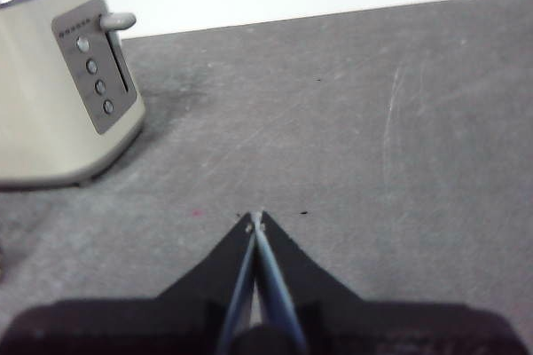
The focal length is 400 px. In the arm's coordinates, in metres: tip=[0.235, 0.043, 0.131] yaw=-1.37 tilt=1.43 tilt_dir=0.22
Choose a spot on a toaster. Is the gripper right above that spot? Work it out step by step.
Toaster: at (27, 103)
Spot straight below the gripper: below the image
Error right in the image ≈ -0.194 m
Error up in the image ≈ 0.215 m
Image right, in the arm's axes = (cos(yaw), sin(yaw)) = (cos(-1.37), sin(-1.37)) = (0.199, -0.980)
Image up, in the arm's axes = (-sin(yaw), cos(yaw)) = (0.980, 0.199)
Move = error right × image right + error up × image up = -0.194 × (0.199, -0.980) + 0.215 × (0.980, 0.199) = (0.172, 0.233) m
Goal = tip + move = (0.235, 0.043) + (0.172, 0.233) = (0.407, 0.276) m
Distance to move = √(0.172² + 0.233²) = 0.290 m
Lined up (within 0.02 m)? 0.290 ≥ 0.02, so no
